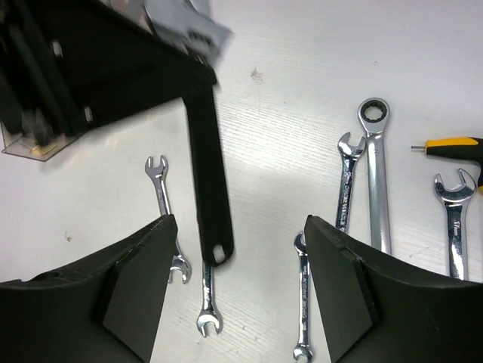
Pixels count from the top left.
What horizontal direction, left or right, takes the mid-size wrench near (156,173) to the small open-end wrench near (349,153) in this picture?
right
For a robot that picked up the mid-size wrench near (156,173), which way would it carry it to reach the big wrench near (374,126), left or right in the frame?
right
